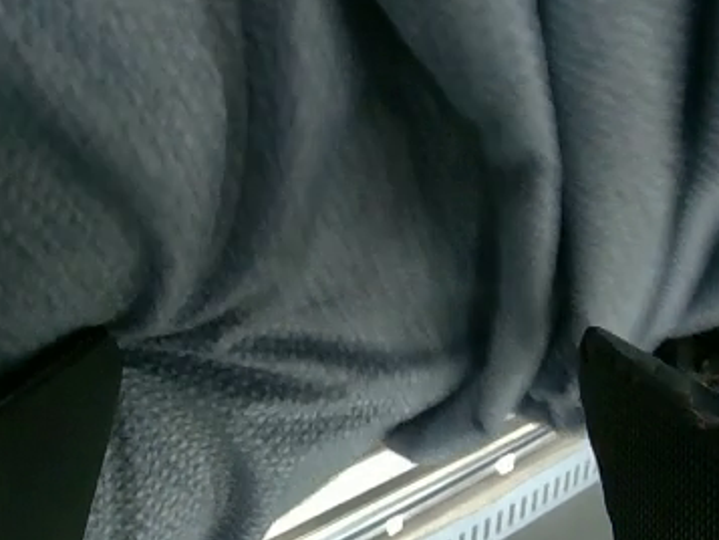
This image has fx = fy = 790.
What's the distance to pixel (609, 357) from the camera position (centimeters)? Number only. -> 13.4
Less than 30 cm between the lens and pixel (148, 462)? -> Yes.
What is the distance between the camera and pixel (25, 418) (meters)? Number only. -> 0.109
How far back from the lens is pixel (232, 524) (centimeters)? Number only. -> 15.2
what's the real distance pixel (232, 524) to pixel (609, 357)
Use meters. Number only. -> 0.077
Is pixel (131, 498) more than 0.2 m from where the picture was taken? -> No.
